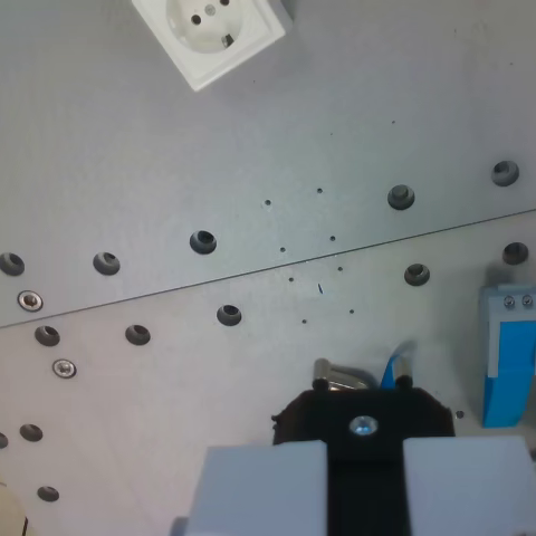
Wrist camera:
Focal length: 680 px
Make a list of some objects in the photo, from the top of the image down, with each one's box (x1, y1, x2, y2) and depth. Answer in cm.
- white power socket: [133, 0, 291, 92]; 37.5 cm
- metal screw: [491, 161, 519, 188]; 45.3 cm
- metal screw: [387, 184, 414, 210]; 45.8 cm
- metal screw: [404, 264, 430, 286]; 48.6 cm
- metal screw: [18, 290, 44, 312]; 48.7 cm
- metal screw: [52, 360, 77, 379]; 51.4 cm

